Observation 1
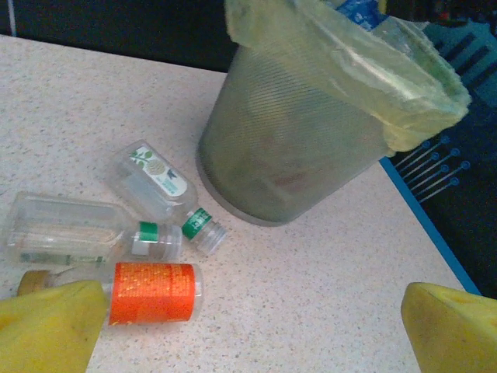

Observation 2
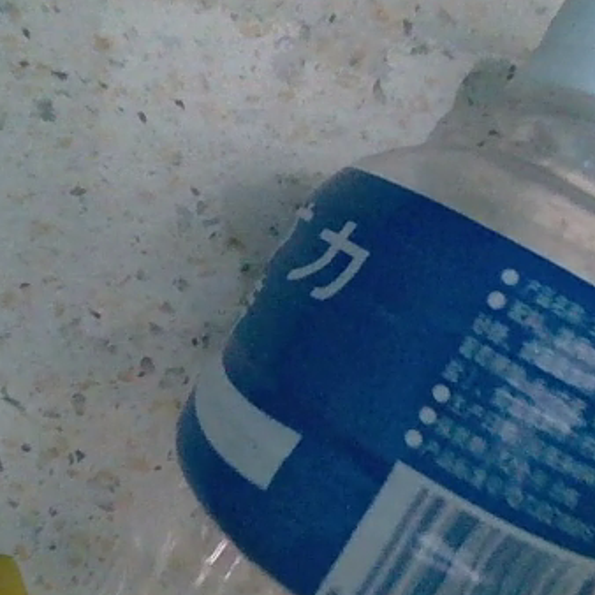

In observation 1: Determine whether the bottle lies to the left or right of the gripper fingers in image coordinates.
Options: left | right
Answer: left
